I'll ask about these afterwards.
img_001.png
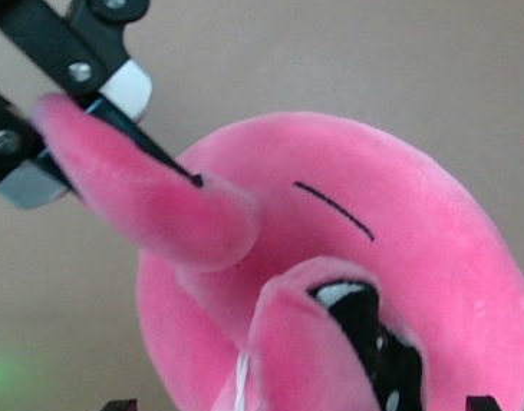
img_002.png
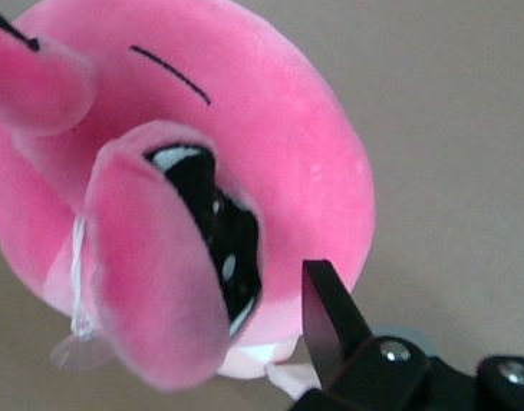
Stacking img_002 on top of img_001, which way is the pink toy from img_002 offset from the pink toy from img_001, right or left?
Left.
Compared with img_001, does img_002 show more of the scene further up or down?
Down.
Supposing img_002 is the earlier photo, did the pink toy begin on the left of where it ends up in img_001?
Yes.
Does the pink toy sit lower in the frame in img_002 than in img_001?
No.
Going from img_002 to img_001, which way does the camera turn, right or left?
Left.
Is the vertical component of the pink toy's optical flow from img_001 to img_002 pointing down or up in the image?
Up.
